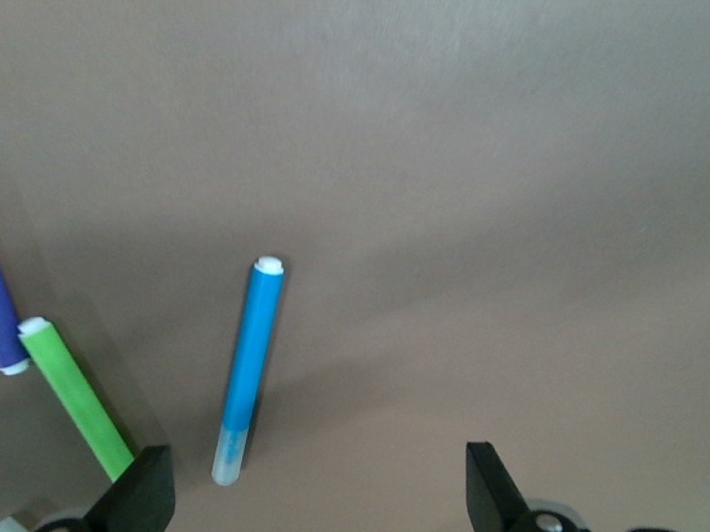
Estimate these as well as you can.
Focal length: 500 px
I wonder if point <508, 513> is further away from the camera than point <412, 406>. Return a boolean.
false

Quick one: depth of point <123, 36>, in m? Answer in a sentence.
From where the picture was taken, point <123, 36> is about 0.229 meters away.

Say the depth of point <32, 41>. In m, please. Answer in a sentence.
From the viewpoint of this photo, point <32, 41> is 0.226 meters away.

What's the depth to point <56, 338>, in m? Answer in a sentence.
The distance from the camera to point <56, 338> comes out to 0.250 meters.

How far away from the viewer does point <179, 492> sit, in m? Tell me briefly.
Point <179, 492> sits 0.291 meters from the camera.

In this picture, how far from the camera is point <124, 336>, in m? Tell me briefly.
Looking through the camera, point <124, 336> is about 0.263 meters away.

